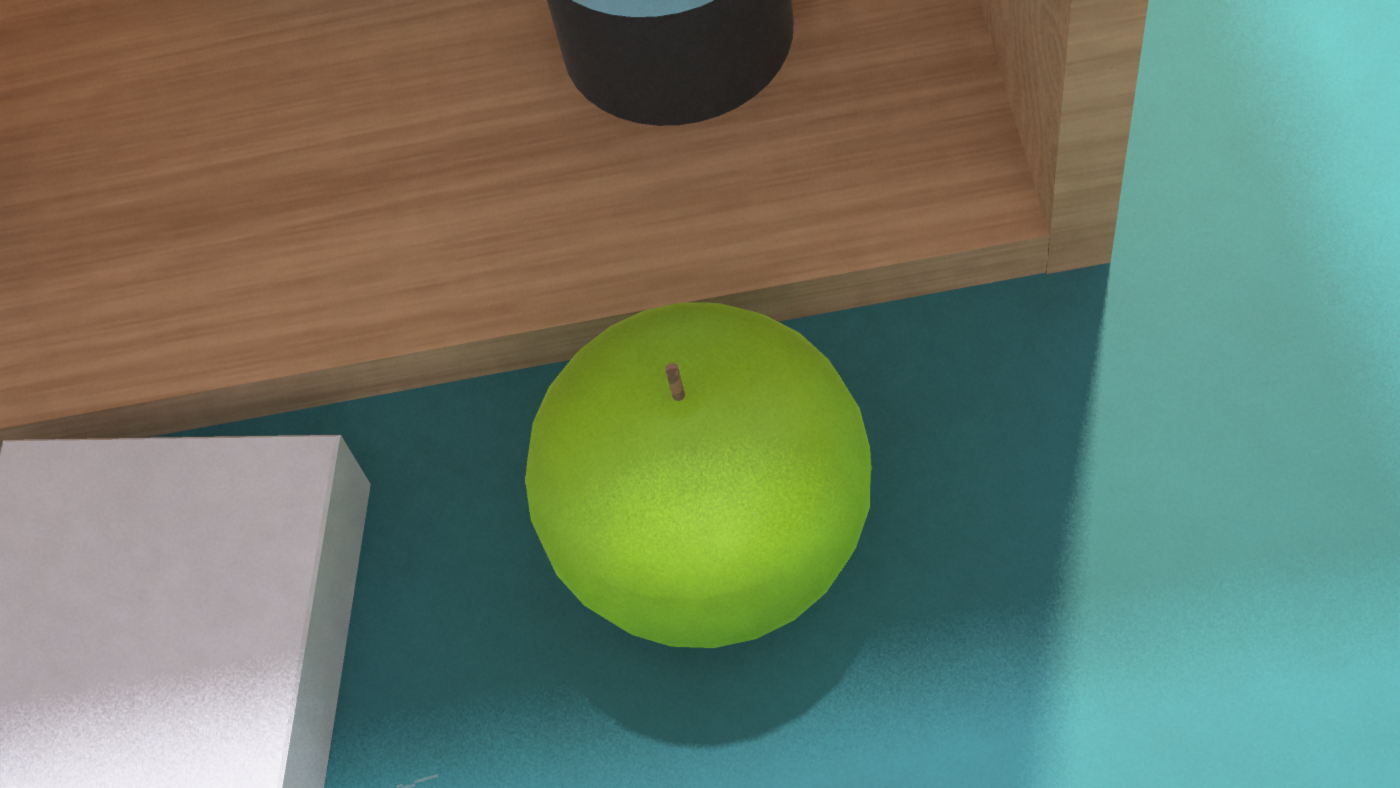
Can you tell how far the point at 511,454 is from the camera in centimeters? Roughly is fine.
42cm
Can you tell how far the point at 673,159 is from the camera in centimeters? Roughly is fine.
44cm
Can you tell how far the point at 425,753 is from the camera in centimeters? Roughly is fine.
39cm
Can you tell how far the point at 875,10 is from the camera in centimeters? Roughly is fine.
45cm
